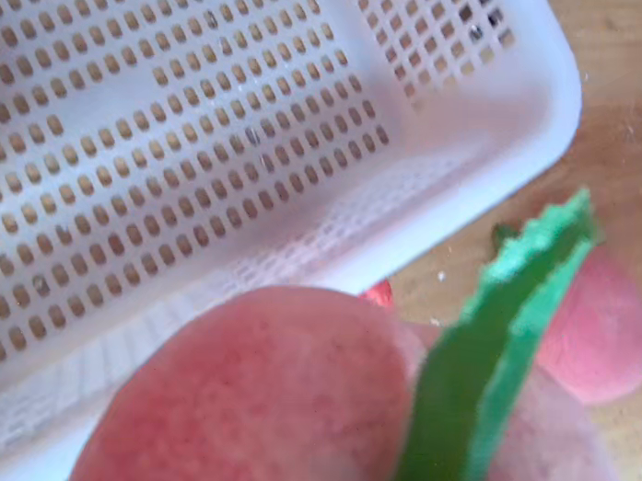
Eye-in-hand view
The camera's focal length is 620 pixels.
Of the white perforated plastic basket at (542, 108) and the spot at pixel (324, 440), the more distant from the viewpoint is the white perforated plastic basket at (542, 108).
Of the spot at pixel (102, 440) and the spot at pixel (271, 108), the more distant from the viewpoint is the spot at pixel (271, 108).
Of the spot at pixel (372, 272) and the spot at pixel (338, 316), the more distant from the viewpoint is the spot at pixel (372, 272).
From the look of it, the spot at pixel (235, 48) is 33.2 centimetres from the camera.
The camera depth at the spot at pixel (326, 165) is 34.0 centimetres.
